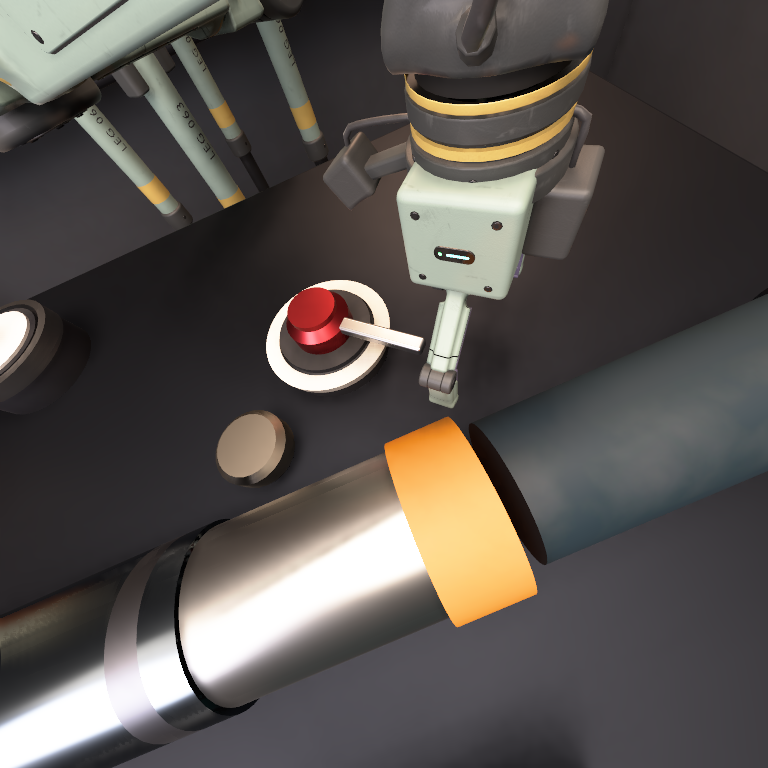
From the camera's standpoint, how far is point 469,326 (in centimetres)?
31.6

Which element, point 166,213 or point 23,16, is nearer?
point 23,16

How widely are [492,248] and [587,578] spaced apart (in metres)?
0.230

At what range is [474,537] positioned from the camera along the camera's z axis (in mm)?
147

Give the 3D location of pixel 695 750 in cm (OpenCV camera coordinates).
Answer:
(17.5, 20.6, 17.7)

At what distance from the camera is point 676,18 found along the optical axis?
1187 mm

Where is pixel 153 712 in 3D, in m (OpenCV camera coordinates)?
(-0.112, 0.159, 0.153)

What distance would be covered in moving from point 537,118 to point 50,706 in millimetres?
329

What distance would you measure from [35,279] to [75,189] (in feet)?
1.608

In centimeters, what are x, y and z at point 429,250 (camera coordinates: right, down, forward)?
(2.1, -6.2, 14.7)

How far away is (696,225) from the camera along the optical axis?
0.311 m

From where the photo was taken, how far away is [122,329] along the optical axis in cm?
41.8

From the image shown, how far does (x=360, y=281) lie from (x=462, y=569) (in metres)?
0.310

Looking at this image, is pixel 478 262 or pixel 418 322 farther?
pixel 418 322

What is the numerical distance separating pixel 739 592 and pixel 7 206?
77.87 inches

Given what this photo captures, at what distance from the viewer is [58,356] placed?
376 millimetres

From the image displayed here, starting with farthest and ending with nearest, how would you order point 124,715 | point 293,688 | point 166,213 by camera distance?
point 166,213 → point 293,688 → point 124,715

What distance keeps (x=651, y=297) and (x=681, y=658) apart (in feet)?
0.899

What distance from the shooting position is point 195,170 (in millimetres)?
1235

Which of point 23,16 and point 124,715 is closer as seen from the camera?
point 23,16

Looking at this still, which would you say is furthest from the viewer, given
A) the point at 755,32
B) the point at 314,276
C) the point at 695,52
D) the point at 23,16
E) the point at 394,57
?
the point at 695,52

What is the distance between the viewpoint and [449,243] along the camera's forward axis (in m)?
0.138

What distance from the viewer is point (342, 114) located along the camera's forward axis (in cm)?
125.5
